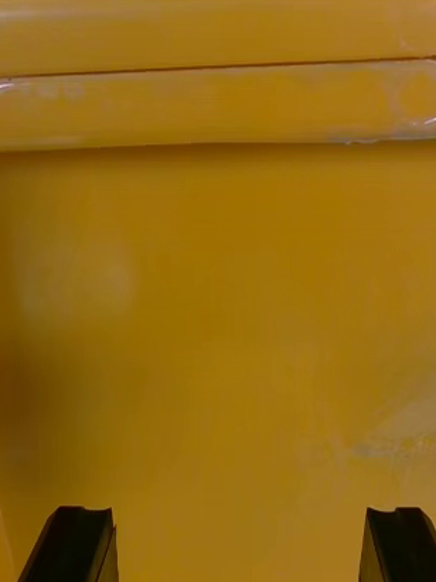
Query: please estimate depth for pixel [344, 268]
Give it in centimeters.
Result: 19.4 centimeters.
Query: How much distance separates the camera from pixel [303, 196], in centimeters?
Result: 18.5 centimeters.
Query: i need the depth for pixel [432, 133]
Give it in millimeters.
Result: 115 millimeters.
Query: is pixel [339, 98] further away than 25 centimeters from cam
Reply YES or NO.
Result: NO.
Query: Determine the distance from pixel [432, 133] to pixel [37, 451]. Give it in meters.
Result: 0.197 meters.
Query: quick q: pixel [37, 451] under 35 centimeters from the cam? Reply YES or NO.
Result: YES.
